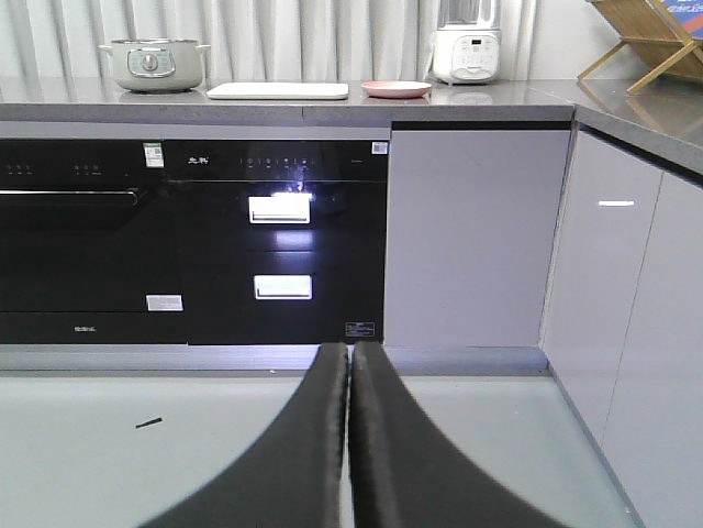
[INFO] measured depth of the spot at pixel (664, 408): 0.965 metres
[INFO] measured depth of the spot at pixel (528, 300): 1.581 metres
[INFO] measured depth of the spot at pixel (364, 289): 1.572 metres
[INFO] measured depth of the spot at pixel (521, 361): 1.668 metres
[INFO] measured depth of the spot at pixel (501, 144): 1.397 metres
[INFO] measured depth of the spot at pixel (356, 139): 1.399 metres
